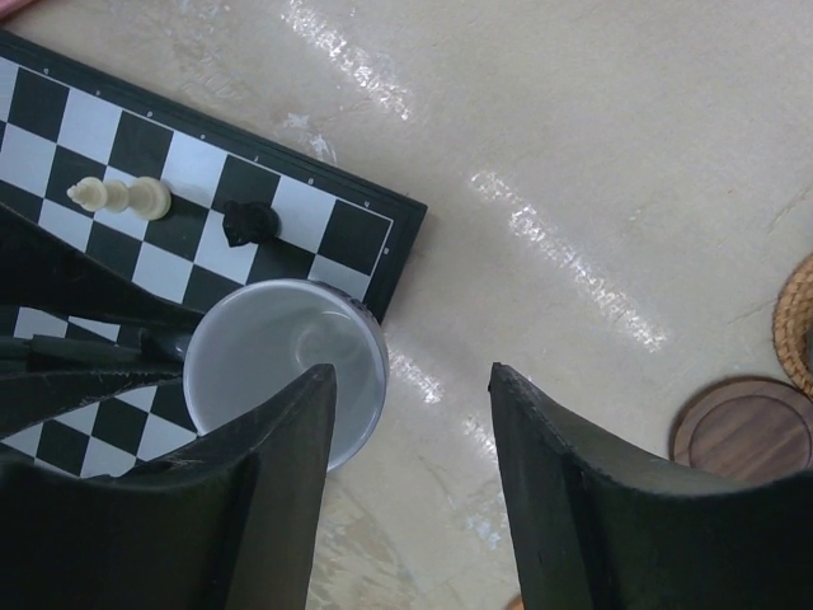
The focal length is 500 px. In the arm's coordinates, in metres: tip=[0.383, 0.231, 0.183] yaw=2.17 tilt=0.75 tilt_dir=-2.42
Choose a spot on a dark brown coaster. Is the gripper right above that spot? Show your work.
Dark brown coaster: pixel (746, 432)
Where the gripper would land: (445, 305)
Error right in the image ~ 0.184 m
Error up in the image ~ -0.074 m
Image right, in the arm's axes = (cos(yaw), sin(yaw)) = (cos(2.17), sin(2.17)) = (-0.564, 0.826)
Image up, in the arm's axes = (-sin(yaw), cos(yaw)) = (-0.826, -0.564)
Move = error right * image right + error up * image up = 0.184 * (-0.564, 0.826) + (-0.074) * (-0.826, -0.564) = (-0.043, 0.194) m
Target = tip + move = (0.383, 0.231) + (-0.043, 0.194) = (0.340, 0.425) m
Length of the move = sqrt((-0.043)**2 + 0.194**2) = 0.199 m
Lined up (within 0.02 m)? 0.199 >= 0.02, so no
